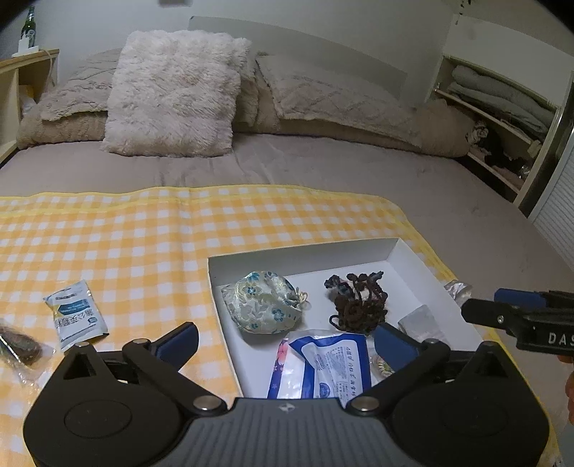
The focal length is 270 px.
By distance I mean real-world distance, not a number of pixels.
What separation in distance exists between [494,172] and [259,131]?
47.09 inches

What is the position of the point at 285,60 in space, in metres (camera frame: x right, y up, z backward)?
(-0.006, 0.811, -0.854)

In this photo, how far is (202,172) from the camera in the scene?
0.542 meters

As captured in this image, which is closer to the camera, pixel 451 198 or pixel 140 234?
pixel 140 234

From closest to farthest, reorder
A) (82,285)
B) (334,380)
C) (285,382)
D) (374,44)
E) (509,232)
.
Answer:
1. (334,380)
2. (285,382)
3. (82,285)
4. (509,232)
5. (374,44)

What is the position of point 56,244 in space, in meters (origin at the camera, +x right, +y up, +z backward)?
(-0.362, 0.027, -0.305)

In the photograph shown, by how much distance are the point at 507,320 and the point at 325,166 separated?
64.8 centimetres

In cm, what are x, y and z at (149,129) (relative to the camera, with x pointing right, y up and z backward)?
(-32.6, 31.5, -52.2)

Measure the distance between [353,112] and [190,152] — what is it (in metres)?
0.617

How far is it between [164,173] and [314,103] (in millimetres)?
562

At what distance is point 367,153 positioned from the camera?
874mm

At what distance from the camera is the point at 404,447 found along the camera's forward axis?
0.043m

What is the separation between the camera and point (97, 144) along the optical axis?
558mm

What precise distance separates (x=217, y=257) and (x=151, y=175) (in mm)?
334

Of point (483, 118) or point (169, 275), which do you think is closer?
point (169, 275)

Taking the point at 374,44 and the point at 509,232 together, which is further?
the point at 374,44

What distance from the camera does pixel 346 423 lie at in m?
0.053

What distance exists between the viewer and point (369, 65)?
3.427ft

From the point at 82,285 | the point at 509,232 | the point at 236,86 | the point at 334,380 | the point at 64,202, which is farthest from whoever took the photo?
the point at 509,232

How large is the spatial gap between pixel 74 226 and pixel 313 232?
1.380ft

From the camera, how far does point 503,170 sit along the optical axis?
1.006m

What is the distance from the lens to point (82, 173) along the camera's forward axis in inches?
17.82

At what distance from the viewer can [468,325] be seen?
311mm
